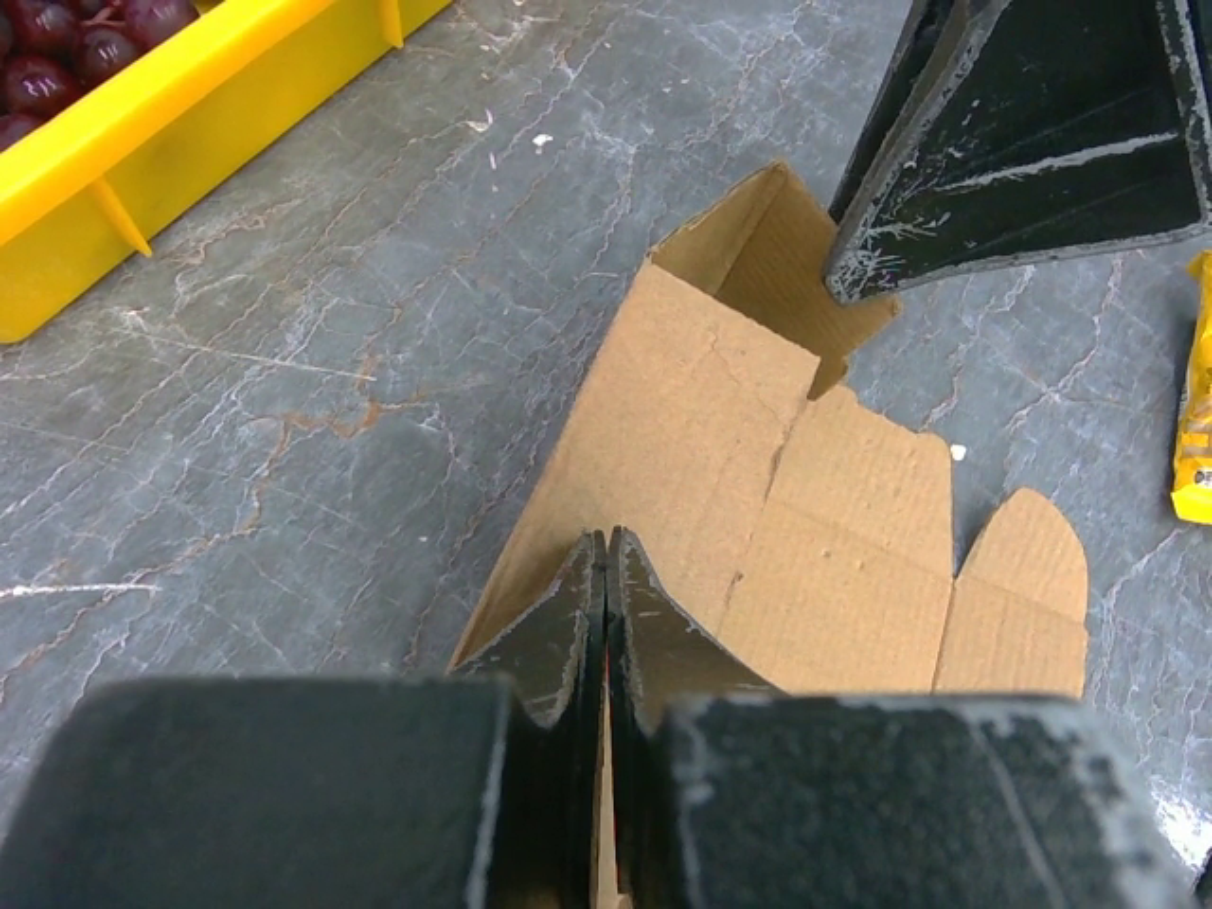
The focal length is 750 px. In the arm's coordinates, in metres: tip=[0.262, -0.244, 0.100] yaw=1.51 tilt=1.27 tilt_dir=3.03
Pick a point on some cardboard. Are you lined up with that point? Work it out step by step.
Cardboard: at (788, 512)
Where the gripper would land if it went straight down: (562, 629)
Offset right in the picture ~ 0.078 m
Offset up in the picture ~ 0.041 m
Picture right, in the arm's axes = (cos(yaw), sin(yaw)) = (cos(1.51), sin(1.51)) = (0.061, 0.998)
Picture up, in the arm's axes = (-sin(yaw), cos(yaw)) = (-0.998, 0.061)
Move = offset right * picture right + offset up * picture up = 0.078 * (0.061, 0.998) + 0.041 * (-0.998, 0.061) = (-0.036, 0.080) m
Goal = tip + move = (0.262, -0.244) + (-0.036, 0.080) = (0.226, -0.164) m
Distance to move = sqrt((-0.036)**2 + 0.080**2) = 0.088 m
Lined up (within 0.02 m)? 0.088 >= 0.02, so no
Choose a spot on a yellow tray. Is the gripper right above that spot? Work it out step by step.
Yellow tray: at (99, 180)
Where the gripper would land if it went straight down: (562, 629)
Offset right in the picture ~ -0.135 m
Offset up in the picture ~ 0.109 m
Picture right, in the arm's axes = (cos(yaw), sin(yaw)) = (cos(1.51), sin(1.51)) = (0.061, 0.998)
Picture up, in the arm's axes = (-sin(yaw), cos(yaw)) = (-0.998, 0.061)
Move = offset right * picture right + offset up * picture up = -0.135 * (0.061, 0.998) + 0.109 * (-0.998, 0.061) = (-0.117, -0.128) m
Goal = tip + move = (0.262, -0.244) + (-0.117, -0.128) = (0.145, -0.372) m
Distance to move = sqrt((-0.117)**2 + (-0.128)**2) = 0.173 m
Lined up (within 0.02 m)? 0.173 >= 0.02, so no
